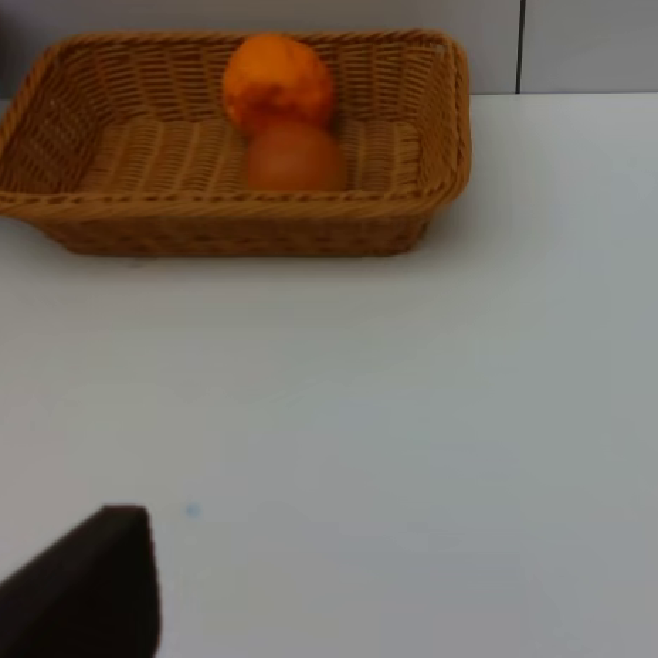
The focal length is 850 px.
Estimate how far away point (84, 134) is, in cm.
61.9
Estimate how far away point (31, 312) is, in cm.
52.6
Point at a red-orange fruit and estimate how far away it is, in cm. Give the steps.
Position in the image: (295, 159)
Opposite edges: (246, 157), (343, 157)
Span in the image = 343 - 246 = 97 px
True span ≈ 6.2 cm
Depth = focal length · true span / span in the image = 850 · 6.2 / 97 = 54.3 cm
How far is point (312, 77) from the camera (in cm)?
57.3
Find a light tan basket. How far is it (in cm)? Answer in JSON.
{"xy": [217, 230], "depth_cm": 51.7}
